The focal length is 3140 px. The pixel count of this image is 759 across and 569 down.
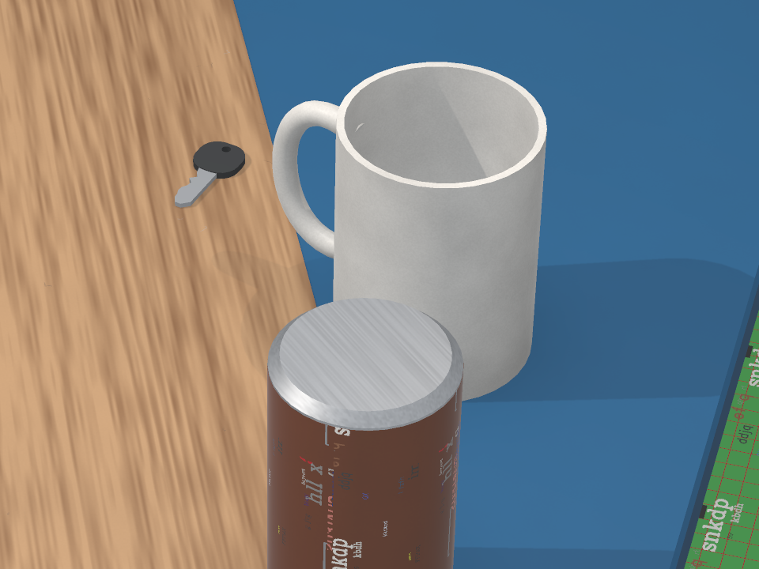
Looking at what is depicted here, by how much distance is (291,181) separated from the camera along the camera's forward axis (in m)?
1.242

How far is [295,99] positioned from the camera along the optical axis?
1.369 meters

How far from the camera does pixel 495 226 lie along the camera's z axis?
116.9cm

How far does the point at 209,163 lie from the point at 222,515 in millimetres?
211

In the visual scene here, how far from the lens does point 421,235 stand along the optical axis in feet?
3.825

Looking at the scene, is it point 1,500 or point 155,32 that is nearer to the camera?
point 1,500

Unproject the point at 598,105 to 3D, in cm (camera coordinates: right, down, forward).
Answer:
(9.6, -7.8, 137.0)

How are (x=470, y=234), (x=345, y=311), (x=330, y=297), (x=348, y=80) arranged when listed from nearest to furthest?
(x=345, y=311)
(x=470, y=234)
(x=330, y=297)
(x=348, y=80)

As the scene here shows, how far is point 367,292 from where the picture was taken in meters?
1.196

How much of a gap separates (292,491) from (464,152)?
0.219 m

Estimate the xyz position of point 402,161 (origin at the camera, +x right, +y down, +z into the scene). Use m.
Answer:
(0.009, -0.048, 1.236)

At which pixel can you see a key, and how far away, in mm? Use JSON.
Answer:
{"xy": [210, 169], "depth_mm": 1323}

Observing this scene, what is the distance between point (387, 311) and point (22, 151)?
0.314 metres

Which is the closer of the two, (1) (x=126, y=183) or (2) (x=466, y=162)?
(2) (x=466, y=162)

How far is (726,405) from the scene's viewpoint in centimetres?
124.2

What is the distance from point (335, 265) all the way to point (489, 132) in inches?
3.13

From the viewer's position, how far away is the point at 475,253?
117.3 centimetres

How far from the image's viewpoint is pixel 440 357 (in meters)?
1.052
